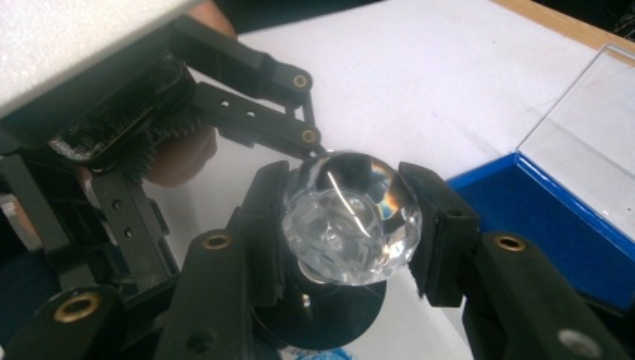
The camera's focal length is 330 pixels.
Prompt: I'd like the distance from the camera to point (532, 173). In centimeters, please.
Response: 23.1 cm from the camera.

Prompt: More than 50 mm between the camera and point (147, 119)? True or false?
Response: True

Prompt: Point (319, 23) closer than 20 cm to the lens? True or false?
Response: False

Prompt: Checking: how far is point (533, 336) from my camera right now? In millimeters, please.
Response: Roughly 47 mm.

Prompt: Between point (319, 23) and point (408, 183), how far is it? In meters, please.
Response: My estimate is 0.395 m.

